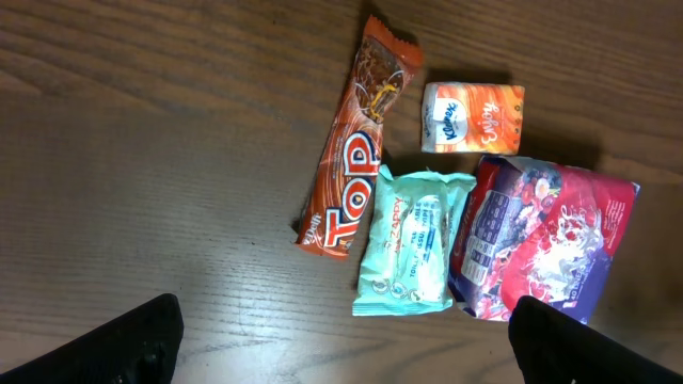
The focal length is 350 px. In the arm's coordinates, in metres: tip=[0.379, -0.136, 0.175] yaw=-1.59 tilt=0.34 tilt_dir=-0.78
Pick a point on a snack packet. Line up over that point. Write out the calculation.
Snack packet: pixel (387, 64)
Where the gripper would land: (286, 187)
Error right in the image ≈ 0.068 m
Error up in the image ≈ 0.090 m
Image right, in the arm's axes = (cos(yaw), sin(yaw)) = (cos(-1.59), sin(-1.59)) = (-0.019, -1.000)
Image up, in the arm's axes = (-sin(yaw), cos(yaw)) = (1.000, -0.019)
Move = error right × image right + error up × image up = 0.068 × (-0.019, -1.000) + 0.090 × (1.000, -0.019) = (0.089, -0.070) m
New position = tip + move = (0.379, -0.136) + (0.089, -0.070) = (0.468, -0.206) m
Distance to move = √(0.089² + (-0.070)²) = 0.113 m
Already lined up (within 0.02 m)? 0.113 ≥ 0.02, so no
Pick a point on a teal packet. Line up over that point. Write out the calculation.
Teal packet: pixel (421, 197)
Where the gripper would land: (286, 187)
Error right in the image ≈ 0.096 m
Error up in the image ≈ -0.004 m
Image right, in the arm's axes = (cos(yaw), sin(yaw)) = (cos(-1.59), sin(-1.59)) = (-0.019, -1.000)
Image up, in the arm's axes = (-sin(yaw), cos(yaw)) = (1.000, -0.019)
Move = error right × image right + error up × image up = 0.096 × (-0.019, -1.000) + (-0.004) × (1.000, -0.019) = (-0.006, -0.096) m
New position = tip + move = (0.379, -0.136) + (-0.006, -0.096) = (0.373, -0.232) m
Distance to move = √((-0.006)² + (-0.096)²) = 0.096 m
Already lined up (within 0.02 m)? 0.096 ≥ 0.02, so no
